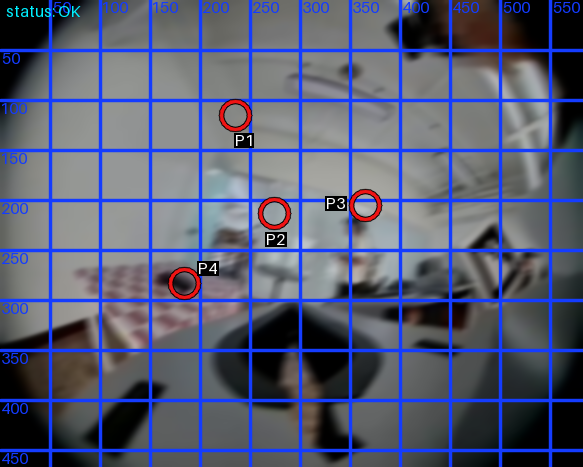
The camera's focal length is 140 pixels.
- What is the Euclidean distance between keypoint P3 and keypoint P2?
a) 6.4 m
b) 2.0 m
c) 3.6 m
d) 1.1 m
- b
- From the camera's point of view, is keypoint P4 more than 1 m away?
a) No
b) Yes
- a
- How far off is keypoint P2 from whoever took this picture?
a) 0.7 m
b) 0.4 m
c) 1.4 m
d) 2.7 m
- d
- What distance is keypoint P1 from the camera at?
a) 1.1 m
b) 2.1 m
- b
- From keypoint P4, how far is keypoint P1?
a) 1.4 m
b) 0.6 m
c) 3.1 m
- c
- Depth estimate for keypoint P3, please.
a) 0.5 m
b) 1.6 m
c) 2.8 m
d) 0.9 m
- c
